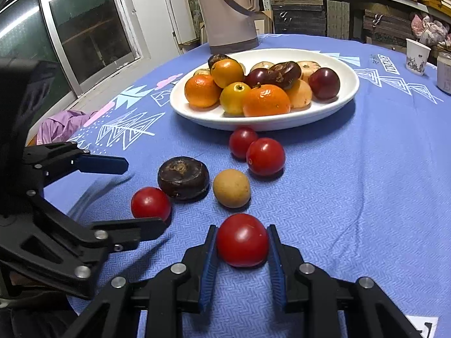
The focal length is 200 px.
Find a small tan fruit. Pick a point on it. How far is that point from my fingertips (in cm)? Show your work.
Where the fingertips would meet: pixel (243, 236), depth ~ 12.9 cm
Small tan fruit: pixel (231, 186), depth ~ 13.6 cm
Forward = object depth - fingertip depth = 13.6 - 12.9 = 0.7 cm
Right of the fingertips ~ -0.8 cm
Down from the fingertips ~ -3.4 cm
Straight-line distance = sqrt(forward**2 + right**2 + down**2) = sqrt(0.7**2 + (-0.8)**2 + (-3.4)**2) = 3.6 cm
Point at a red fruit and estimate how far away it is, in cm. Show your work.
Position in the image: (241, 238)
Opposite edges: (242, 213), (242, 267)
Span in the image = 267 - 213 = 54 px
True span ~ 3.0 cm
Distance from the camera = focal length * true span / span in the image = 200 * 3.0 / 54 = 11.1 cm
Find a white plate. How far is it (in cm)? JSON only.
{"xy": [214, 118], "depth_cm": 17.1}
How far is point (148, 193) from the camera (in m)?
0.138
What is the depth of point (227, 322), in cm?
9.4
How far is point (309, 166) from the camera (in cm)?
16.2
